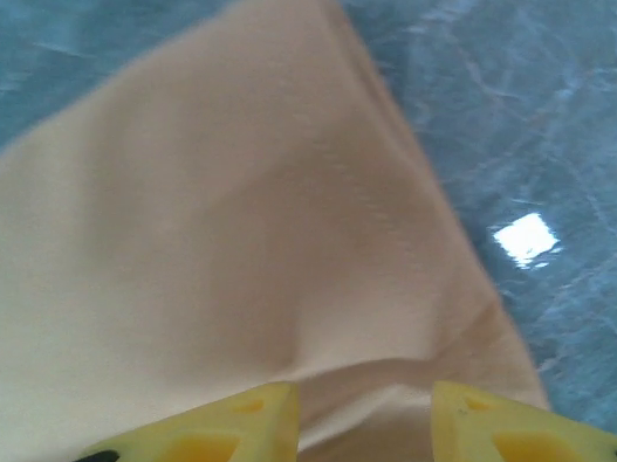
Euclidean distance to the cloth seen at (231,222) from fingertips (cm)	4.6
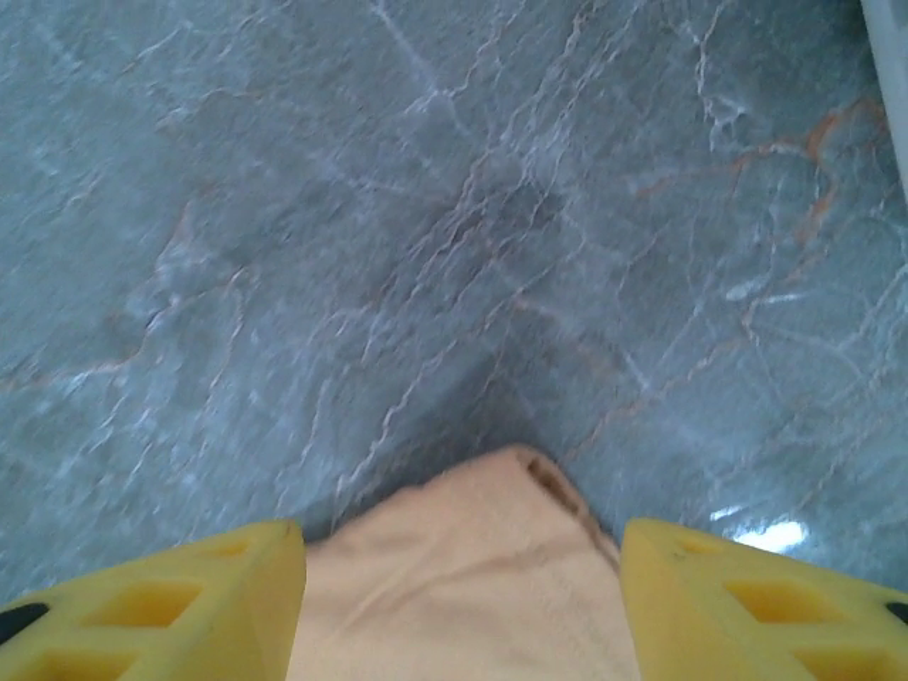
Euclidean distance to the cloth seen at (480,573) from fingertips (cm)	4.6
